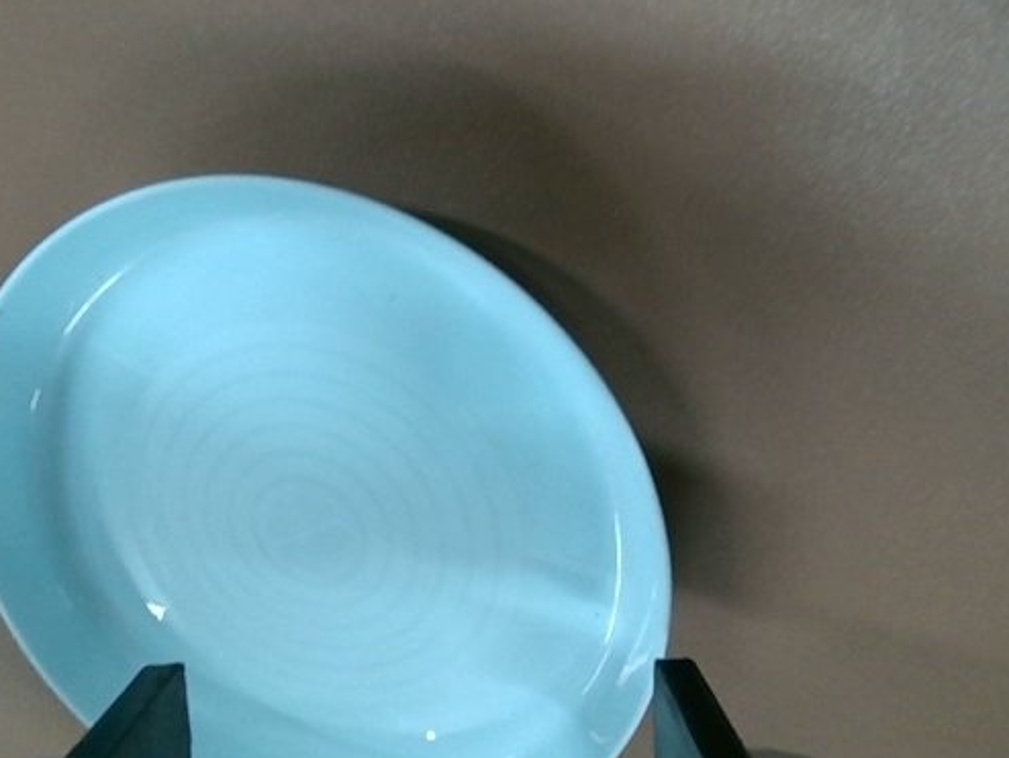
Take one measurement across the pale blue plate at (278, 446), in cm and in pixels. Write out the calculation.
Actual span ≈ 18.2 cm
Edge pixels: (6, 282), (624, 745)
Span in pixels = √((624 - 6)² + (745 - 282)²) = 772 px
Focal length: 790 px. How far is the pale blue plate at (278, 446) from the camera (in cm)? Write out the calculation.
Distance from the camera = focal length × actual span / span in pixels = 790 × 18.2 / 772 = 18.6 cm
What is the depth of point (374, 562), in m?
0.202
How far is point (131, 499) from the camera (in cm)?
21.5
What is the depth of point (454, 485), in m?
0.188
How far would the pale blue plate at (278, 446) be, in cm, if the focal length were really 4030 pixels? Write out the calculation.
Distance from the camera = focal length × actual span / span in pixels = 4030 × 18.2 / 772 = 95.0 cm
